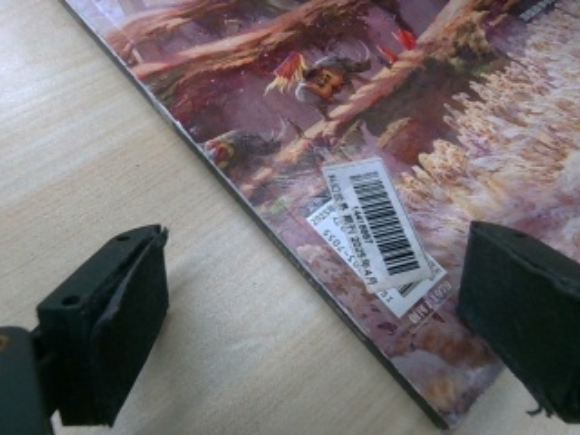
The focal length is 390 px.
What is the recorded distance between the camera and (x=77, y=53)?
0.468ft

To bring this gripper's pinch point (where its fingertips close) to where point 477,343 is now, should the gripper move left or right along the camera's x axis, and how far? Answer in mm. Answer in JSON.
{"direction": "right", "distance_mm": 38}

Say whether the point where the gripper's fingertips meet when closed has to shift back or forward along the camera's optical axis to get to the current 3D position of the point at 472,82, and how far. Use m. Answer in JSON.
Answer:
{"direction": "forward", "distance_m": 0.026}

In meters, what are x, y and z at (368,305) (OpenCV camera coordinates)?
(0.020, 0.022, 0.099)

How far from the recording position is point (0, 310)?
99 millimetres

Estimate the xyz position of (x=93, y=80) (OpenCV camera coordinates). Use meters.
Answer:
(-0.069, -0.048, 0.137)

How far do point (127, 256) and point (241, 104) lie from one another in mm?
70

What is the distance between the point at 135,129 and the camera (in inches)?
5.04

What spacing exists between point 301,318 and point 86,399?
2.14 inches

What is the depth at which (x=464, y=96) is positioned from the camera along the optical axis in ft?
0.446

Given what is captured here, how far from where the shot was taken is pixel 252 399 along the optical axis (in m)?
0.093

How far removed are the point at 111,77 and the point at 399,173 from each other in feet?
0.344

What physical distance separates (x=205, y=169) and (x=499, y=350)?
9.1 centimetres

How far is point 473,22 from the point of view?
15.6 centimetres

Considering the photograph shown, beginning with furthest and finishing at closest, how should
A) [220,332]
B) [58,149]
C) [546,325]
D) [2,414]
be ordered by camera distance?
[58,149] → [220,332] → [546,325] → [2,414]

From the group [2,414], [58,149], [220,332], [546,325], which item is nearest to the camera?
[2,414]

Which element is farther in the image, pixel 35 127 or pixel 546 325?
pixel 35 127

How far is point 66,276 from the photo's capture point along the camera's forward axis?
4.10 inches

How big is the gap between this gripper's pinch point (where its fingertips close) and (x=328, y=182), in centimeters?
1.8

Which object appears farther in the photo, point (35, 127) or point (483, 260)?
point (35, 127)

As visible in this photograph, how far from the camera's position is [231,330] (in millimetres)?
100

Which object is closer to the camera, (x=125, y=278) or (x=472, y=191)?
(x=125, y=278)

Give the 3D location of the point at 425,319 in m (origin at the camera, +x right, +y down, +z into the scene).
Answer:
(0.034, 0.025, 0.098)

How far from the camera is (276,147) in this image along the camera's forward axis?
120 mm

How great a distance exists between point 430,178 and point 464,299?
39mm

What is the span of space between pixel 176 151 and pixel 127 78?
0.038 meters

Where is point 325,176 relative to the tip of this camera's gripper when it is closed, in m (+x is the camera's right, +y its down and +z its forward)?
(0.003, -0.020, 0.002)
